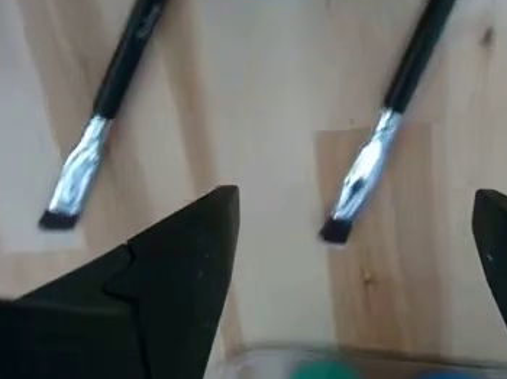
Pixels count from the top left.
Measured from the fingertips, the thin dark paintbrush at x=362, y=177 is 0.05 metres away.
